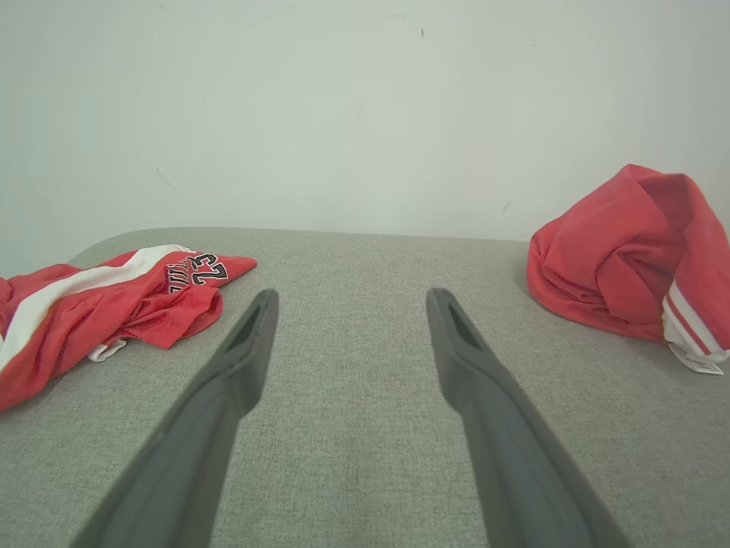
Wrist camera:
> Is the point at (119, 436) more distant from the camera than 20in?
no
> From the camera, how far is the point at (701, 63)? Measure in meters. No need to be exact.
0.57
